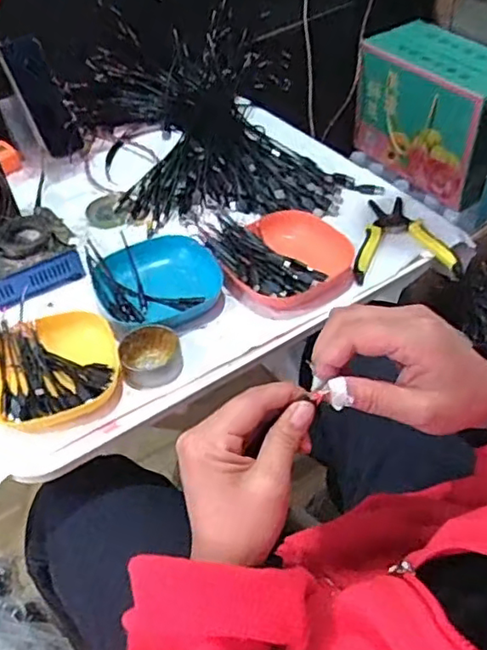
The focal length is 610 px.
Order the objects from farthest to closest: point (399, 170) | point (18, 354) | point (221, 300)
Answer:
point (399, 170)
point (221, 300)
point (18, 354)

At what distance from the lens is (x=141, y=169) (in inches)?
35.35

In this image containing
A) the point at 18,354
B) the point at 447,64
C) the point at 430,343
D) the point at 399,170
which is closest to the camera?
the point at 430,343

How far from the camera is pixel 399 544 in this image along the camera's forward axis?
45.4 cm

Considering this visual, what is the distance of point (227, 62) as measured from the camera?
105.9 cm

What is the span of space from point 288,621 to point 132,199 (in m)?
0.636

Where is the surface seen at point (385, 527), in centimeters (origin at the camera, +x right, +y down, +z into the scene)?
(11.1, 15.8, 47.1)

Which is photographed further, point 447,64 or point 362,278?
point 447,64

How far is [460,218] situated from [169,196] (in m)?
0.667

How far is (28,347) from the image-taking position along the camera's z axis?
643mm

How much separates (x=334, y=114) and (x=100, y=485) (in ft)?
3.310

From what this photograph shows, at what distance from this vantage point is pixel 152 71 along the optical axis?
0.994 metres

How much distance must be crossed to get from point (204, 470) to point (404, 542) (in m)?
0.202

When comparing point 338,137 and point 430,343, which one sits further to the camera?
point 338,137

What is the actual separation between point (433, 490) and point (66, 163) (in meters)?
0.681

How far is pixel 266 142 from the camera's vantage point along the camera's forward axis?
861mm

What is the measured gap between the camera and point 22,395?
60.9cm

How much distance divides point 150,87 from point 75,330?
51.3 centimetres

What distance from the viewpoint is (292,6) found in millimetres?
1111

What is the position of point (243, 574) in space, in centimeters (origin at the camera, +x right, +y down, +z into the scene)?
(0.0, 13.5, 32.4)

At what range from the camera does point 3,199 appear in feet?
2.624

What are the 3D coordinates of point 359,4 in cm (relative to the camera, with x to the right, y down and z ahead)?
(23.0, -63.2, 124.6)

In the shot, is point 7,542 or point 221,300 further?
point 7,542
